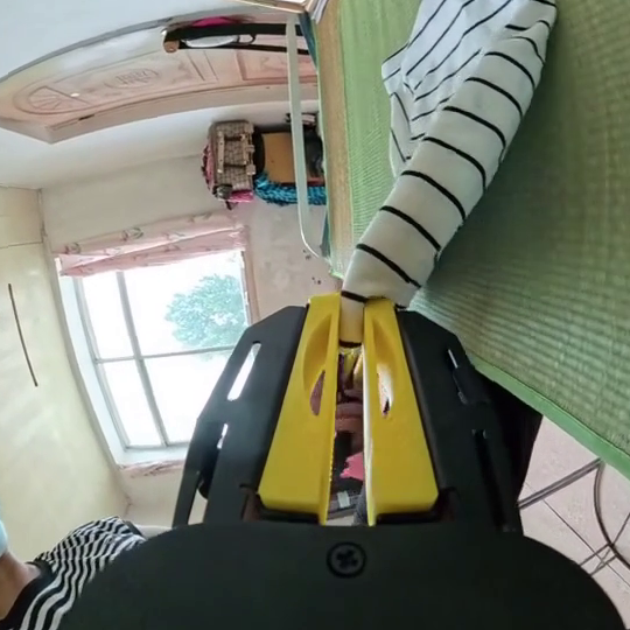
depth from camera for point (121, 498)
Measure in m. Somewhere near 3.65 meters.
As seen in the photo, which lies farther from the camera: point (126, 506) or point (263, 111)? The farther one is point (126, 506).
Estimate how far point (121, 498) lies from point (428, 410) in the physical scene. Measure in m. Roughly 5.12 meters.
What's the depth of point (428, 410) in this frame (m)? Approximately 0.08 meters.
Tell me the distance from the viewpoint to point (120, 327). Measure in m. It's 3.28 meters away.
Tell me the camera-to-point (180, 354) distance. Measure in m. It's 3.46 meters away.
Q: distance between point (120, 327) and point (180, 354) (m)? I get 0.74 meters.
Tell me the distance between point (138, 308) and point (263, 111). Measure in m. Estimated: 2.36 meters.
